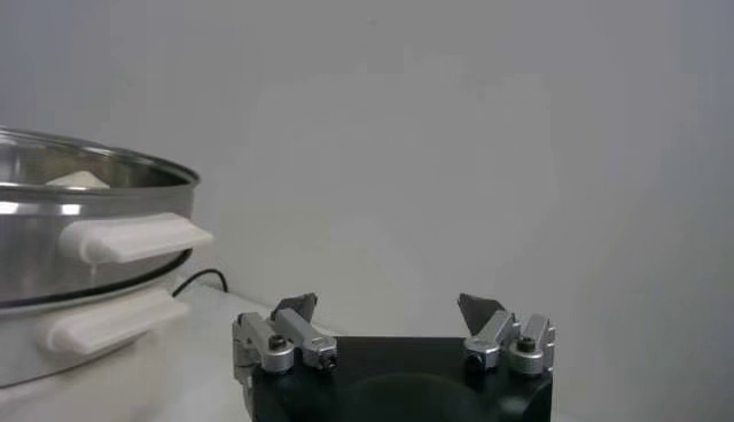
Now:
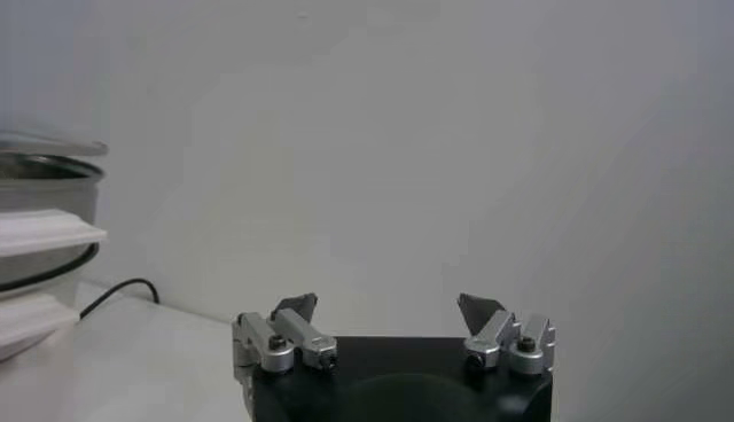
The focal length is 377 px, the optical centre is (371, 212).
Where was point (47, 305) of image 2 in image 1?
[161, 299]
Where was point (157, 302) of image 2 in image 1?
[226, 290]
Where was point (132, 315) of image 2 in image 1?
[206, 303]
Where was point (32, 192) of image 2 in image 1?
[154, 199]
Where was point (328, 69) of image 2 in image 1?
[396, 73]
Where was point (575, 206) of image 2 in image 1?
[649, 217]
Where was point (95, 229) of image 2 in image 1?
[203, 232]
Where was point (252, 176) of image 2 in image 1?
[319, 176]
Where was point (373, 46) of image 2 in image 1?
[442, 50]
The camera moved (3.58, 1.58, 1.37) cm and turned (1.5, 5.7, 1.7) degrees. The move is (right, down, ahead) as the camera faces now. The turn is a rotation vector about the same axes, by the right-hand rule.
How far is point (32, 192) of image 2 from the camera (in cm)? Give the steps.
Same point in image 1: (154, 199)
Lens distortion: small
Corrected for the turn = (154, 199) rotated by (-1.5, -5.7, -1.7) degrees = (101, 216)
Shift in x = 101 - 32 = 69 px
Pixels from centre = 101 - 371 = -270 px
Depth = (focal length * move right - pixels from centre * move ahead) / shift = (377 * 3.58 - (-270) * 1.37) / 69 = (1349.66 - (-369.9)) / 69 = 1719.56 / 69 = 24.9 cm
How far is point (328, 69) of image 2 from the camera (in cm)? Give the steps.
Same point in image 1: (396, 73)
Lens distortion: small
Corrected for the turn = (396, 73) rotated by (-1.5, -5.7, -1.7) degrees = (354, 84)
Shift in x = 354 - 328 = 26 px
Pixels from centre = 354 - 371 = -17 px
Depth = (focal length * move right - pixels from centre * move ahead) / shift = (377 * 3.58 - (-17) * 1.37) / 26 = (1349.66 - (-23.29)) / 26 = 1372.95 / 26 = 52.8 cm
